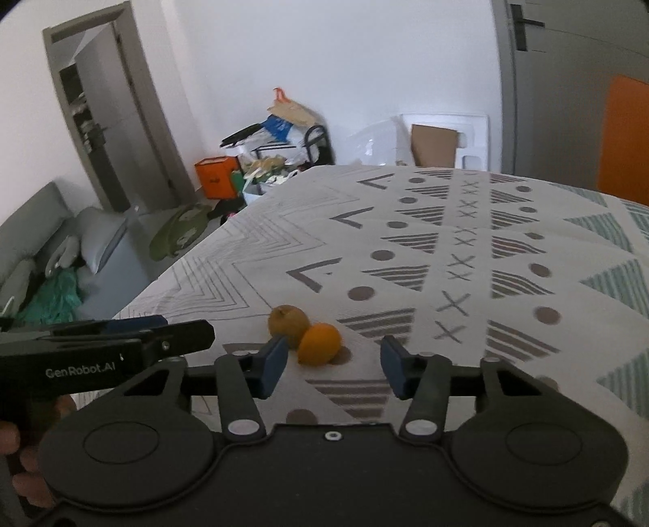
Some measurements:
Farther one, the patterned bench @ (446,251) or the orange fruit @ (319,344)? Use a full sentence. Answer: Between the patterned bench @ (446,251) and the orange fruit @ (319,344), the one lying at greater depth is the patterned bench.
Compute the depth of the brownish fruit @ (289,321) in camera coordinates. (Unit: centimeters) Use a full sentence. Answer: Measured from the camera, the brownish fruit @ (289,321) is 18.7 centimetres away.
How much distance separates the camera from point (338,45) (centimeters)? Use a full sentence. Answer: The camera is separated from point (338,45) by 131.5 centimetres.
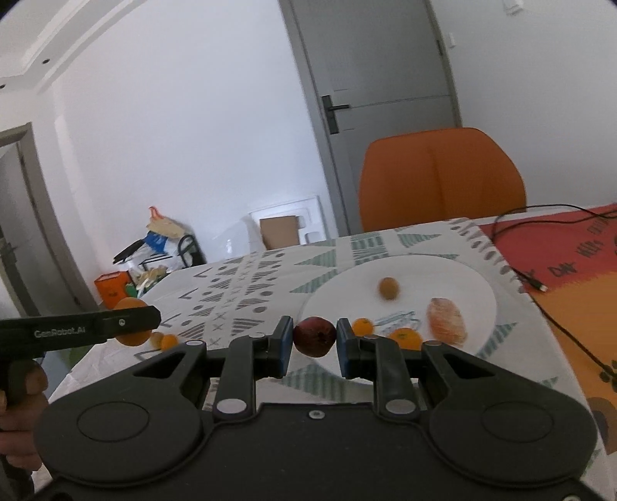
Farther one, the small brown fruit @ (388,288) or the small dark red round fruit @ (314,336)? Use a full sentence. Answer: Between the small brown fruit @ (388,288) and the small dark red round fruit @ (314,336), the one lying at greater depth is the small brown fruit.
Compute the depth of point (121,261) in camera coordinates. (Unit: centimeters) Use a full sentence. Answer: Measured from the camera, point (121,261) is 181.5 centimetres away.
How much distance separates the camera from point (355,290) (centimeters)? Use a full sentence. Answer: The camera is separated from point (355,290) by 35.9 centimetres.
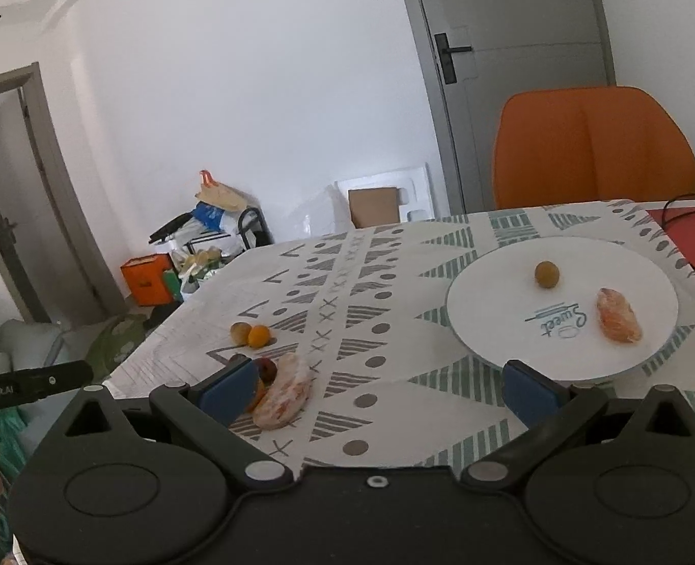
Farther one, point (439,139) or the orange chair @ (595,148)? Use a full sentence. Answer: Between point (439,139) and the orange chair @ (595,148), the one lying at greater depth is point (439,139).
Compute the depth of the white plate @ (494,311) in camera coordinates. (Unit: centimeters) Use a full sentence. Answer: Measured from the camera, the white plate @ (494,311) is 33.5 centimetres away.
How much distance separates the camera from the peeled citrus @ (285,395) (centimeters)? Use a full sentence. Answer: The camera is separated from the peeled citrus @ (285,395) by 30.8 centimetres.
